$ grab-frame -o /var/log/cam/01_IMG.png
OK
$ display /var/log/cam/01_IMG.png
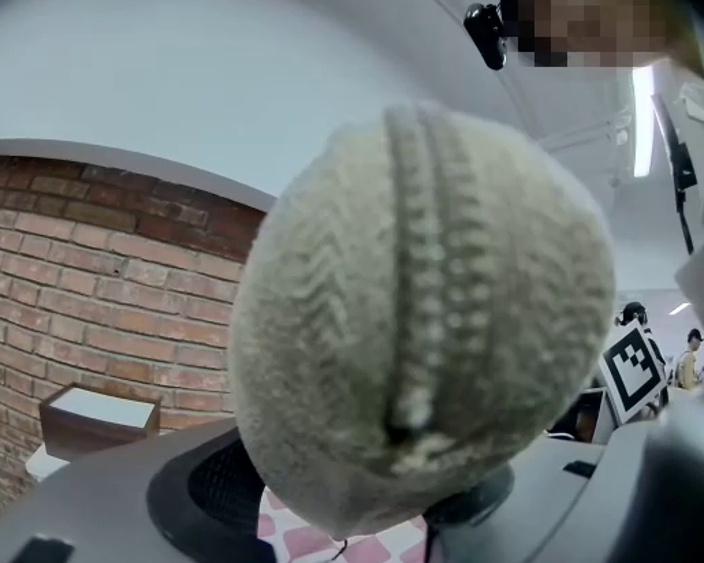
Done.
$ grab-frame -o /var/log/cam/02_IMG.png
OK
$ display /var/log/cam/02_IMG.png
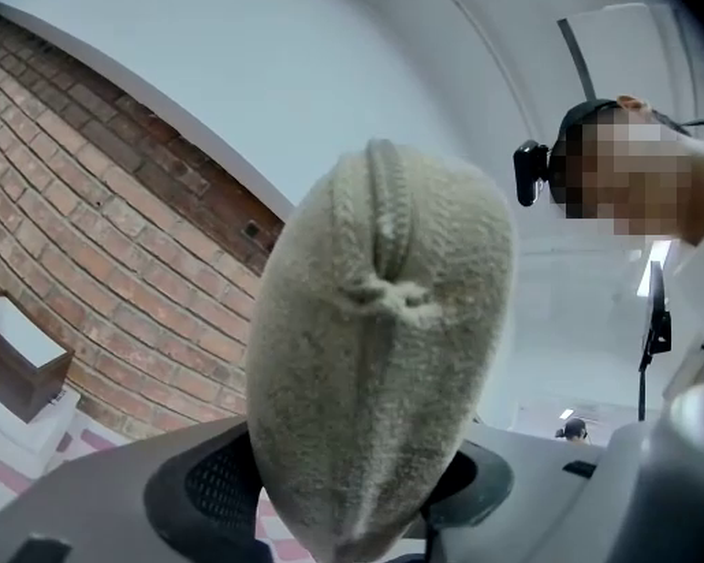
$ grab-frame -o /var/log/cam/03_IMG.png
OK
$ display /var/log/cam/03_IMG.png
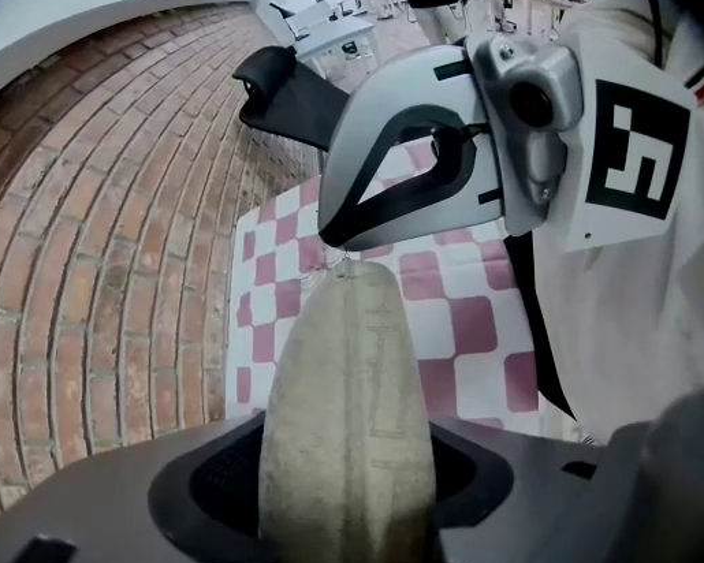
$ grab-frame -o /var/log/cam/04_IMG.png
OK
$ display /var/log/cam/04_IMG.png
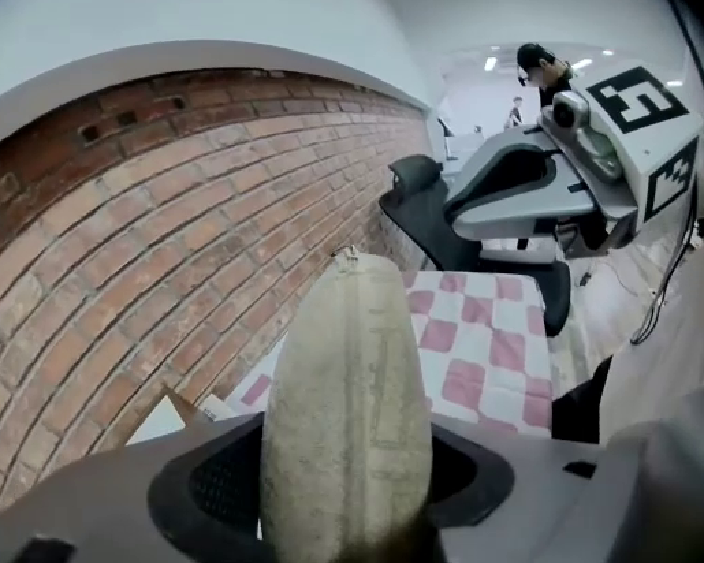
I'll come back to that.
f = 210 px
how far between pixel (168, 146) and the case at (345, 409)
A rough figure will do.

538 millimeters

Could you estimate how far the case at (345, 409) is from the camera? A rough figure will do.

63 millimeters

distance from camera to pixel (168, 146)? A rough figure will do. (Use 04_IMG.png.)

294 millimeters

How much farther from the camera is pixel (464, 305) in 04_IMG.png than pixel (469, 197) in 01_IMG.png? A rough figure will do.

390 millimeters

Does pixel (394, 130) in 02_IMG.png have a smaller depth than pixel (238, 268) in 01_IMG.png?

nope

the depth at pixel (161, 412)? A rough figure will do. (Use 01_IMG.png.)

320 millimeters

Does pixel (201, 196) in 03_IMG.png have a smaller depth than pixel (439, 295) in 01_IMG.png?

nope

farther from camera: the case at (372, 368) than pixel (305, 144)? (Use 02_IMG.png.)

nope

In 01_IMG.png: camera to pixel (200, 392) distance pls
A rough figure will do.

391 millimeters

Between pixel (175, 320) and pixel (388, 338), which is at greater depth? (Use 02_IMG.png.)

pixel (175, 320)

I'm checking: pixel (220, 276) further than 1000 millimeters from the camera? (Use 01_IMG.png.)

nope

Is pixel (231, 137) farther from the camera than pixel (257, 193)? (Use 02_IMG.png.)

nope

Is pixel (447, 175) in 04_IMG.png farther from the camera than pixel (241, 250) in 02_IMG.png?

yep

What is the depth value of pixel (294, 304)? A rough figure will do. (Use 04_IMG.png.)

591 millimeters

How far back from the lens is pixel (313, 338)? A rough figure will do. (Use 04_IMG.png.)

87 millimeters

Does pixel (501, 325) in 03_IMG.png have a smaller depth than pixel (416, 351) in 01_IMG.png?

nope

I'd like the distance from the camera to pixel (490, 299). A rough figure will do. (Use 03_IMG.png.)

291 millimeters

